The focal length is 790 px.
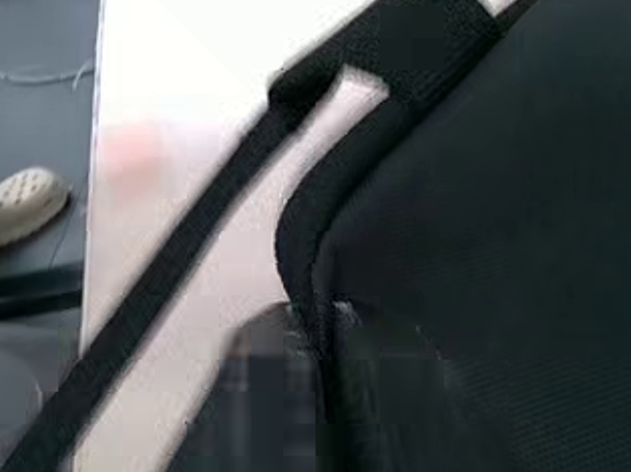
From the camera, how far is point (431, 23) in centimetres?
13.2

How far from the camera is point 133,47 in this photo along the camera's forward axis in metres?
0.289

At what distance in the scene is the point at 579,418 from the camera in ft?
0.348

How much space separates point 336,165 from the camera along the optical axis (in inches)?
4.58

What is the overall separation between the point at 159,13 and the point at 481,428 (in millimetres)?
258

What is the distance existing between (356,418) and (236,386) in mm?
12

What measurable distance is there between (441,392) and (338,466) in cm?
1.2

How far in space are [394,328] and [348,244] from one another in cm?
3.2

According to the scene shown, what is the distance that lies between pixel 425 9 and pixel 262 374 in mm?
80

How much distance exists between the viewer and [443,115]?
13.1cm

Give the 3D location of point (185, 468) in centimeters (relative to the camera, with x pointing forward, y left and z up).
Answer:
(6.4, 1.1, -1.9)

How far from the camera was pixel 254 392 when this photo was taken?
7.2 cm

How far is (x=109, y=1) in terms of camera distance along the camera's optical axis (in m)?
0.307

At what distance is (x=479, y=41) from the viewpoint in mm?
134

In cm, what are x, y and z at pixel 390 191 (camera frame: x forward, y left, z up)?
(12.1, -1.1, 0.6)

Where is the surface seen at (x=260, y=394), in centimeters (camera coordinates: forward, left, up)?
(7.2, 0.5, -1.5)

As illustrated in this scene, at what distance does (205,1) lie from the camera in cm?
29.3
